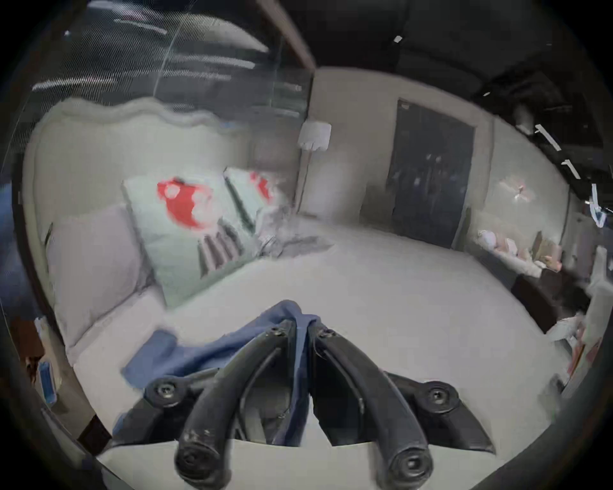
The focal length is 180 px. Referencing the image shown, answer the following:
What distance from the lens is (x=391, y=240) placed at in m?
1.15

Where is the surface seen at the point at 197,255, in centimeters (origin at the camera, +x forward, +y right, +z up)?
(44.1, -30.0, -2.9)

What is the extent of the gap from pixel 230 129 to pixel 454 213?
324.9 centimetres

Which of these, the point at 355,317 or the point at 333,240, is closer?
the point at 355,317

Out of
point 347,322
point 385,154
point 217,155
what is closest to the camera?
point 347,322

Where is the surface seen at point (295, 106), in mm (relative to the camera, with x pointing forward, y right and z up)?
(2003, -151, 1888)

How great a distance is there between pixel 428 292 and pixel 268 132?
1.83 m

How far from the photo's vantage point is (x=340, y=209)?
9.258 ft

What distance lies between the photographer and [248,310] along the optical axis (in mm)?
425

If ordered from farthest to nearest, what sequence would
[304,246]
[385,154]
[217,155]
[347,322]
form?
1. [385,154]
2. [217,155]
3. [304,246]
4. [347,322]

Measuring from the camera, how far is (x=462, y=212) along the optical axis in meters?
2.27

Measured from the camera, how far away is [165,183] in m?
0.43

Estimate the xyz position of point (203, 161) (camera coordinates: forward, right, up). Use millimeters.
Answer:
(864, -594, 482)

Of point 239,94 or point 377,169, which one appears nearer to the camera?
point 239,94

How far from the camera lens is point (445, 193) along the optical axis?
2275 mm

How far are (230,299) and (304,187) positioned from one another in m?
2.64

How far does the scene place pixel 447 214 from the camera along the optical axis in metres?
2.38

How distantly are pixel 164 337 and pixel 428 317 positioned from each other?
0.71m

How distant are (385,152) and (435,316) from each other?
261.9 centimetres

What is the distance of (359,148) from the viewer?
2435 millimetres

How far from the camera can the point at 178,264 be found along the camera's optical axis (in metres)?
0.40

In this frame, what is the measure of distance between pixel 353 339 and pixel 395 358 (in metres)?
0.11
